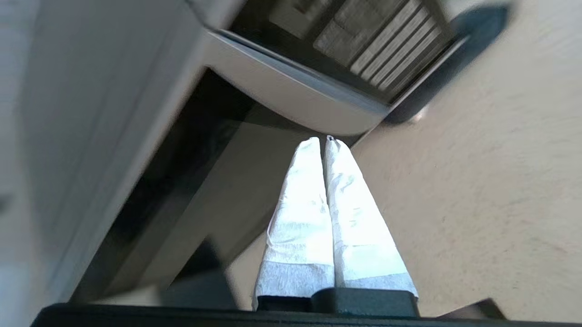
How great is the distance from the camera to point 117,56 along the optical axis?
198mm

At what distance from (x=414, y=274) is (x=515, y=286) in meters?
0.099

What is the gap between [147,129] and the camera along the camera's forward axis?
17.6cm

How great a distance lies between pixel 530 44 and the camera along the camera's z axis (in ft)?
0.968

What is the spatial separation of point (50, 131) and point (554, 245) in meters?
0.527

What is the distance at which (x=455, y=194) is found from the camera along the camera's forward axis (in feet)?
1.090

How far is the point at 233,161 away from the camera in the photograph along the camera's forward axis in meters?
0.244

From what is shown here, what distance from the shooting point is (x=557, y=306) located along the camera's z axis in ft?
0.920

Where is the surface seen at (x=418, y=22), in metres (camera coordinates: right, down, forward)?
(0.104, -0.118, 0.238)

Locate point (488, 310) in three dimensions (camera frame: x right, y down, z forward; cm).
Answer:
(21.0, 15.6, 31.2)

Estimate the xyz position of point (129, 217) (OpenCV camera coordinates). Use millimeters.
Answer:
(-130, 41, 231)

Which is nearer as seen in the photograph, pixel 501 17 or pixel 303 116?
pixel 303 116

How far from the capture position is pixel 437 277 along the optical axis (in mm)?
341

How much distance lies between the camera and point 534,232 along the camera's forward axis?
29.0cm

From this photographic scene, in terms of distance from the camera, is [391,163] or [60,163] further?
[391,163]

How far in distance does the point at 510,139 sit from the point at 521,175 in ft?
0.128

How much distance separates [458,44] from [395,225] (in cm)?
21.8

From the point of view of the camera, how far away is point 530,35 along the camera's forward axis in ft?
0.968

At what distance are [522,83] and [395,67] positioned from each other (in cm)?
14.3

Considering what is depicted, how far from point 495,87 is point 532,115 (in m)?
0.045

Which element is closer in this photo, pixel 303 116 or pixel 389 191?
pixel 303 116
